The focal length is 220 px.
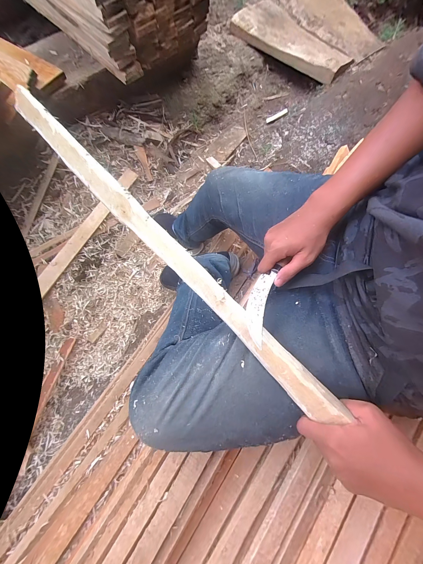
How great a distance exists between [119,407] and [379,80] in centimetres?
190.3

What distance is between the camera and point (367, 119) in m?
1.153

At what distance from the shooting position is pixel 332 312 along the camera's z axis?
1.042 ft

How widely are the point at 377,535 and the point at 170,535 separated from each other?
1.016 feet

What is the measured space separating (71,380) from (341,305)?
960 millimetres

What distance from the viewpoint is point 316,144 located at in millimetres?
1064

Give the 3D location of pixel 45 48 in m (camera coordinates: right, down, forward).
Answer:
(-0.656, -0.920, 0.877)

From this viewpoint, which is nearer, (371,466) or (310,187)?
(371,466)

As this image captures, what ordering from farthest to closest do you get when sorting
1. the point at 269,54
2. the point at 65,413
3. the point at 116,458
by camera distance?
the point at 269,54 > the point at 65,413 > the point at 116,458

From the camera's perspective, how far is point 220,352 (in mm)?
323

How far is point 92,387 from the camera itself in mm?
807

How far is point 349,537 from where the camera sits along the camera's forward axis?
13.27 inches

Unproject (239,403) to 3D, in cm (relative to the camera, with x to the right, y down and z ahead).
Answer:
(3.8, 16.0, 29.4)

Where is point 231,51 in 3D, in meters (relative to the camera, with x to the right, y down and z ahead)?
(0.109, -1.268, 1.221)

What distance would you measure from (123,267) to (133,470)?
71.3 centimetres

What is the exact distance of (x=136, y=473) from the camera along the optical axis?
40.3 centimetres

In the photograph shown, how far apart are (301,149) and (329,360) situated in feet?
3.546

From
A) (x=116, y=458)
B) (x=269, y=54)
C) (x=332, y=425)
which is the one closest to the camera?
(x=332, y=425)

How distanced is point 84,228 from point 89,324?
38.4 cm

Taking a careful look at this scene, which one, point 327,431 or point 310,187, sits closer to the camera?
point 327,431

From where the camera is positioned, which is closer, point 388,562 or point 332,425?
point 332,425

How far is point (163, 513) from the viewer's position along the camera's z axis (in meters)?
0.354

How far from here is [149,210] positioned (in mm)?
1018
